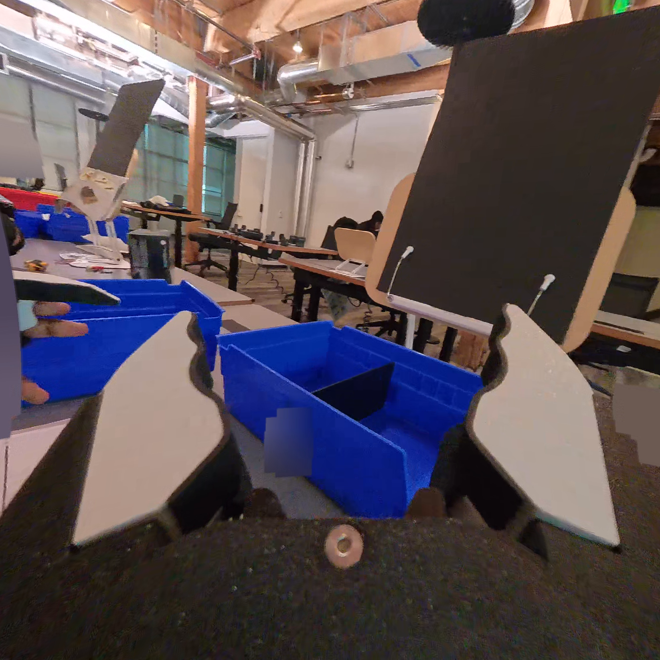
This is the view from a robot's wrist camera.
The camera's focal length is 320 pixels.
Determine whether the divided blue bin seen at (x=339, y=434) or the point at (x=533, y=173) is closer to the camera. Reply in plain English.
Comparing how far the divided blue bin seen at (x=339, y=434) and the point at (x=533, y=173) are from the camera, the nearer is the divided blue bin seen at (x=339, y=434).
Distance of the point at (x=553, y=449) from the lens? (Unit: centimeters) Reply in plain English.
The point at (x=553, y=449) is at a depth of 6.5 cm.
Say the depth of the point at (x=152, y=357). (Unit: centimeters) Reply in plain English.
The z-distance from the camera to the point at (x=152, y=357) is 9.7 cm.
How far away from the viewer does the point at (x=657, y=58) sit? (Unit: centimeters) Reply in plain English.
The distance between the lens and the point at (x=657, y=58) is 36.1 cm.
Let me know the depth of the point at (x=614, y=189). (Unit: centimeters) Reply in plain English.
In this image, the depth of the point at (x=614, y=189) is roughly 37.1 cm.
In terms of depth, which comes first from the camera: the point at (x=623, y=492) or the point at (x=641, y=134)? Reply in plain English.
Looking at the point at (x=623, y=492) and the point at (x=641, y=134), what sits nearer the lens is the point at (x=623, y=492).
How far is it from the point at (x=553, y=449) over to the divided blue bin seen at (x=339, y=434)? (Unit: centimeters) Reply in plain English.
Going straight from the point at (x=553, y=449) to the divided blue bin seen at (x=339, y=434) covers 22.7 cm.
